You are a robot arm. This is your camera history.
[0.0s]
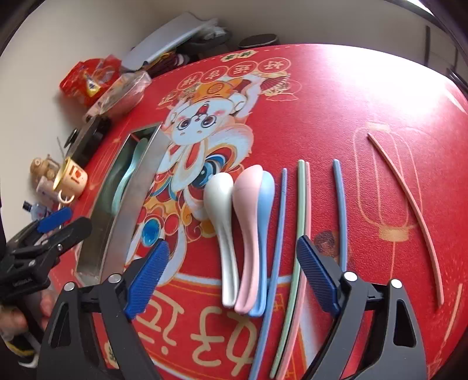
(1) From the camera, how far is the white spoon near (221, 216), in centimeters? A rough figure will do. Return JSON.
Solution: {"result_cm": 18}
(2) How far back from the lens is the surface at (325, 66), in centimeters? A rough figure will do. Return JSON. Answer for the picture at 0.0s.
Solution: {"result_cm": 25}
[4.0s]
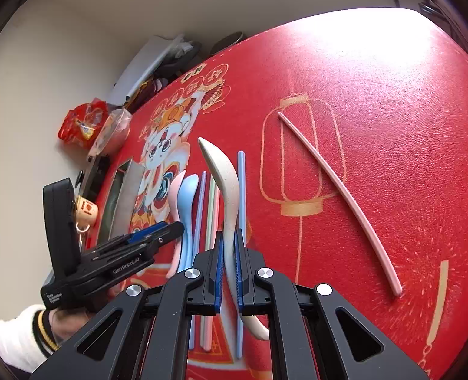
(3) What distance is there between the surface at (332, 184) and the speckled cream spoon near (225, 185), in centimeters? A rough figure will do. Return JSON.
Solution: {"result_cm": 10}
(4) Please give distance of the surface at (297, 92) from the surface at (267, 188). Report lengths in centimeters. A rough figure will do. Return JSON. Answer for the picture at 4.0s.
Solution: {"result_cm": 14}
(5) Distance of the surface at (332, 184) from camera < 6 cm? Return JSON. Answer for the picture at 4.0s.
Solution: {"result": false}
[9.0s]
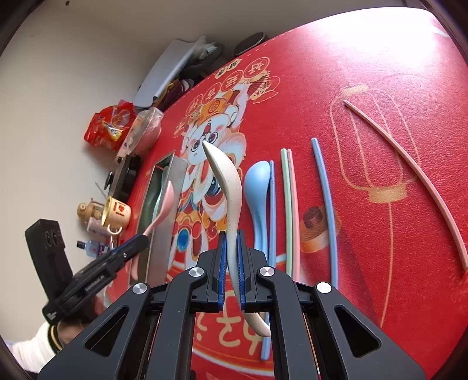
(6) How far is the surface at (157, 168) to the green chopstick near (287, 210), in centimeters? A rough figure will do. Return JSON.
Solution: {"result_cm": 32}
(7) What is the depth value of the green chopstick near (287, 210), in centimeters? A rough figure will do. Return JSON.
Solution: {"result_cm": 17}
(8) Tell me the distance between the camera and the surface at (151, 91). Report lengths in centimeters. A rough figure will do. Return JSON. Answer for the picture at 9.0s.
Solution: {"result_cm": 83}
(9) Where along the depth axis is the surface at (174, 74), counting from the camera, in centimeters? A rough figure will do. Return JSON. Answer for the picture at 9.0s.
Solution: {"result_cm": 76}
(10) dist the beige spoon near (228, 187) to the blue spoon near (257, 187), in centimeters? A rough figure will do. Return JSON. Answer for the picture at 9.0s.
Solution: {"result_cm": 8}
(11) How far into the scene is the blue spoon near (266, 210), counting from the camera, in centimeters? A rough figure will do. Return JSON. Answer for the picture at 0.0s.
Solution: {"result_cm": 16}
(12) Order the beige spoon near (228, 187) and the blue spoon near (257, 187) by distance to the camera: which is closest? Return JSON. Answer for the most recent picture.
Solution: {"result": "beige spoon"}
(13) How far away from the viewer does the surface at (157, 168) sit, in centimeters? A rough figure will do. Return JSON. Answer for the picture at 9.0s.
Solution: {"result_cm": 39}
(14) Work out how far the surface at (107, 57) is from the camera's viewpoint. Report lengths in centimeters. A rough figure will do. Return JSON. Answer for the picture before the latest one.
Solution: {"result_cm": 79}
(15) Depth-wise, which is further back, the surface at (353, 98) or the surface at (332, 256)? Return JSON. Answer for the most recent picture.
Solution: {"result": "surface at (353, 98)"}
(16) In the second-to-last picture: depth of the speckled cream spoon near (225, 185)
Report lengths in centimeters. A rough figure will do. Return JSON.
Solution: {"result_cm": 12}
